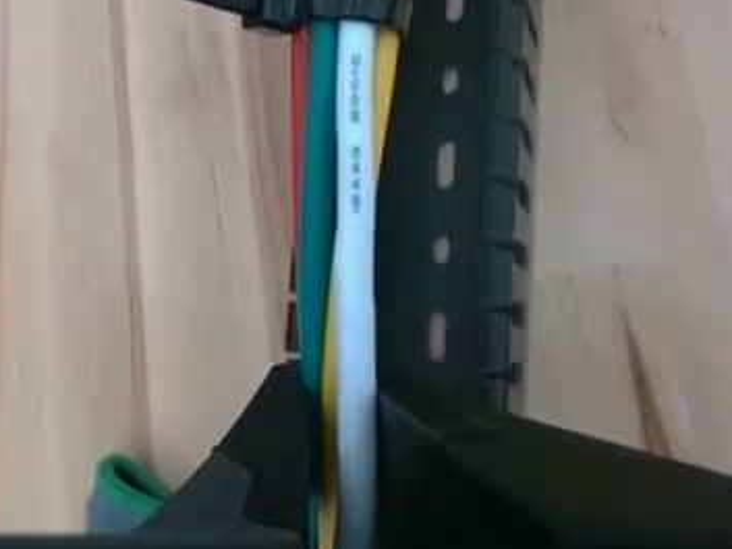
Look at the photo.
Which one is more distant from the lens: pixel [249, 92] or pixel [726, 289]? pixel [249, 92]
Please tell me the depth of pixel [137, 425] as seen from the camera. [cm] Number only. 22.4
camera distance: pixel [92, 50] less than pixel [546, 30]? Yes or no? no
